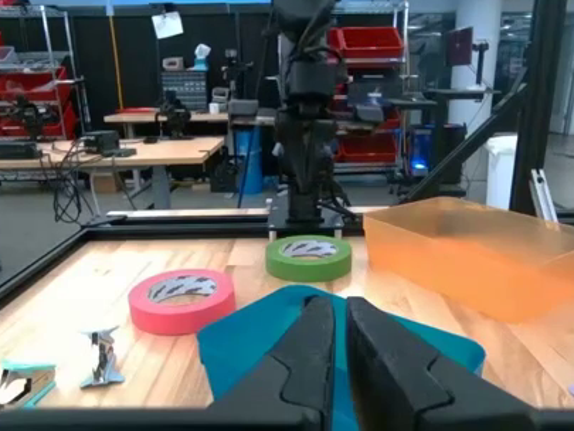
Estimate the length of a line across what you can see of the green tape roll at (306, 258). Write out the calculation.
Real size ≈ 11.0 cm
Opposite edges: (267, 258), (350, 258)
Apparent size = 350 − 267 = 83 px
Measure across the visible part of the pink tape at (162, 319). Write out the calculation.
Real size ≈ 10.8 cm
Opposite edges: (131, 308), (234, 296)
Apparent size = √((234 − 131)² + (308 − 296)²) = 104 px
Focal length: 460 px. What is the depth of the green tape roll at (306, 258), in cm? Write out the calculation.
Depth = focal length × real size / apparent size = 460 × 11.0 / 83 = 61.0 cm
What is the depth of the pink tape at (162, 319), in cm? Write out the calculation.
Depth = focal length × real size / apparent size = 460 × 10.8 / 104 = 47.8 cm
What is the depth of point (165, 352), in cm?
44.4
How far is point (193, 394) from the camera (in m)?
0.382
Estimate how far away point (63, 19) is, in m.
4.145
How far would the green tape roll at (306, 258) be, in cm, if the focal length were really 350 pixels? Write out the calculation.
Depth = focal length × real size / apparent size = 350 × 11.0 / 83 = 46.4 cm
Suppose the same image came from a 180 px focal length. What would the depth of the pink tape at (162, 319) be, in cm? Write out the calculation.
Depth = focal length × real size / apparent size = 180 × 10.8 / 104 = 18.7 cm
